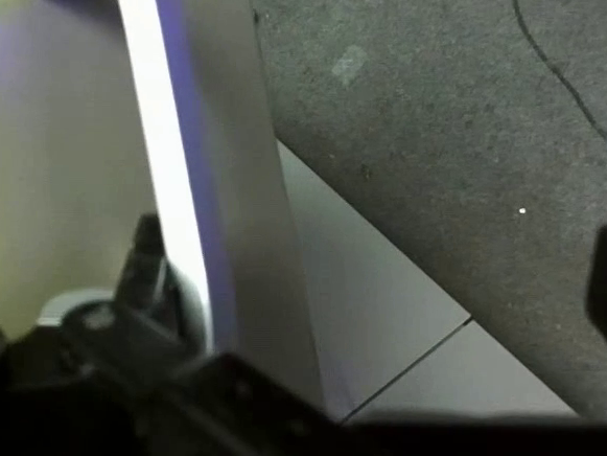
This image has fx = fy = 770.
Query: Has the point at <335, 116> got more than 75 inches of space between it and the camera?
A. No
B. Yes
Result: A.
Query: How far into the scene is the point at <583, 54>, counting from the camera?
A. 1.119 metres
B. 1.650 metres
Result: A.
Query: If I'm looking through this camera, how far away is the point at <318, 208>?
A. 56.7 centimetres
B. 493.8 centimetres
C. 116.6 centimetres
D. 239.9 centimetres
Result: C.
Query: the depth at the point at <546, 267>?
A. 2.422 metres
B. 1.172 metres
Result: B.
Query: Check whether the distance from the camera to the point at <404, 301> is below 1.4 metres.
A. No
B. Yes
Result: B.
